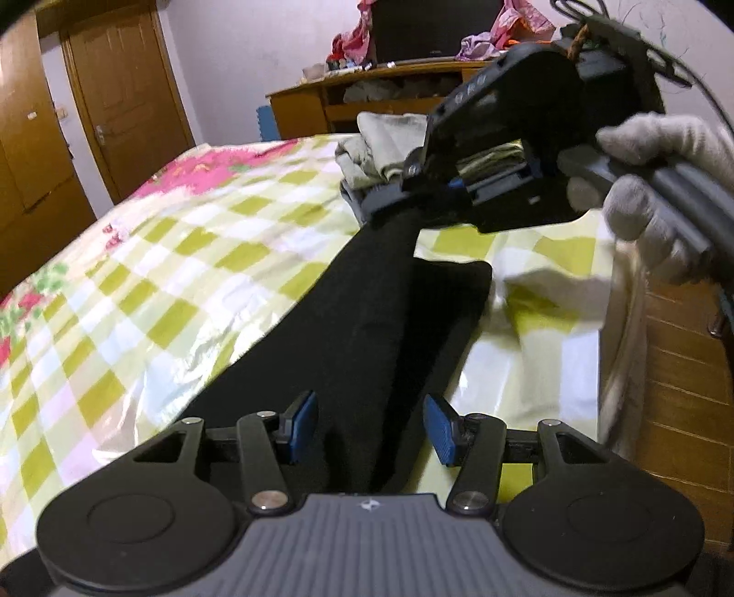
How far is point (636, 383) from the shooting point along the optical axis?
225 mm

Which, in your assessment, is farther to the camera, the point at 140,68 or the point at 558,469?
the point at 140,68

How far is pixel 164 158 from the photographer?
234.4 cm

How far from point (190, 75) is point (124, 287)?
9.672 ft

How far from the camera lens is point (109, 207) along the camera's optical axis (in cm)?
203.5

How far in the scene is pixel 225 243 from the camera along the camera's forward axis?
1.308ft

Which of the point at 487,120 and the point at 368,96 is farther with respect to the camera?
the point at 368,96

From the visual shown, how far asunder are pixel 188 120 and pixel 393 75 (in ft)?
7.809

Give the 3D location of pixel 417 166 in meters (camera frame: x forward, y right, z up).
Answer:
(0.164, 0.024, 0.077)

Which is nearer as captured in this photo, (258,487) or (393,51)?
(258,487)

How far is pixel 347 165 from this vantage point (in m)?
0.415

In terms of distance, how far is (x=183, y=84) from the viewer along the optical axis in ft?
7.247

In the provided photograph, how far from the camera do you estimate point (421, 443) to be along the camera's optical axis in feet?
0.559

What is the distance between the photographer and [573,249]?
25.4cm

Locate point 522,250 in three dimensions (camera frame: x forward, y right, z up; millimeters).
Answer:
(272, 131, 57)

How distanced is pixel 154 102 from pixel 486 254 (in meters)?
3.153

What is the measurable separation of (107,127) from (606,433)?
3168 mm

